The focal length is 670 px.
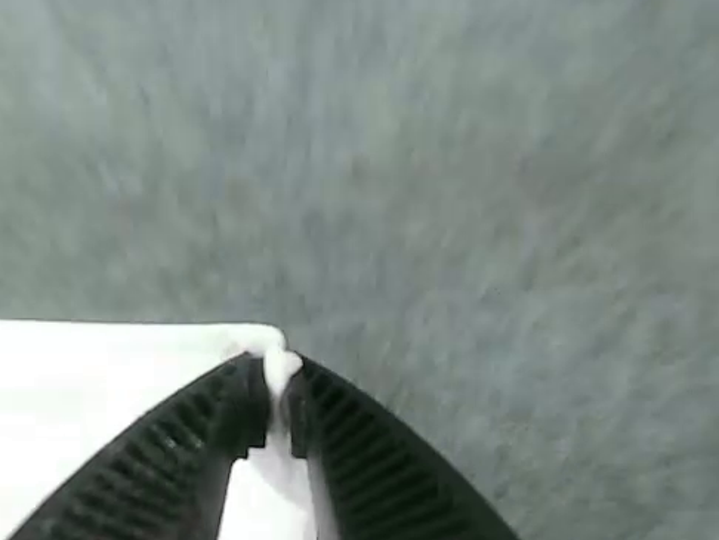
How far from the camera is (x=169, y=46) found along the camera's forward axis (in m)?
0.189

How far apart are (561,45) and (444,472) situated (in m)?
0.147

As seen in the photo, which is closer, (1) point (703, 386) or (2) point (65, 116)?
(2) point (65, 116)

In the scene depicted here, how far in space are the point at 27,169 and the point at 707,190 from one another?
0.660ft

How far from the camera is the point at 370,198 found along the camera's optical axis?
0.200m

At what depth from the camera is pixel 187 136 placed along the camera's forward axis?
19.2 centimetres

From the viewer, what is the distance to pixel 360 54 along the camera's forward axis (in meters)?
0.196

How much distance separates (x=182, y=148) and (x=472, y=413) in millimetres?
118

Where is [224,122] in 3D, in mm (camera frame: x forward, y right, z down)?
(193, -39, -43)

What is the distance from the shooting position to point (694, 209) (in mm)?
212

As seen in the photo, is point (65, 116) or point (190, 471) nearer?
point (190, 471)

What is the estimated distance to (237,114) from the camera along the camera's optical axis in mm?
193

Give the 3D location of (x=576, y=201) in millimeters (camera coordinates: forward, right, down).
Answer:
(207, 64, -20)

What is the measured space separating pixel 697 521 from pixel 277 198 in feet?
0.549

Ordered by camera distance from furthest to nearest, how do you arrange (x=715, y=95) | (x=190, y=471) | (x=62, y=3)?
(x=715, y=95)
(x=62, y=3)
(x=190, y=471)

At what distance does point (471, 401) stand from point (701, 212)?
0.090m

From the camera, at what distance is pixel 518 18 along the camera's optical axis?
7.86 inches

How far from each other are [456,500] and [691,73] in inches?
6.62

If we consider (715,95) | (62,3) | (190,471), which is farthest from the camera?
(715,95)

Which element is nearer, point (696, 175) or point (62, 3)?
point (62, 3)

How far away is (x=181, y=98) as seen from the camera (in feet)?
0.626

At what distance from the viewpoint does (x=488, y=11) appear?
0.199m

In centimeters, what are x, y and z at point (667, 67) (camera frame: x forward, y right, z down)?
(20.6, 9.0, -5.9)
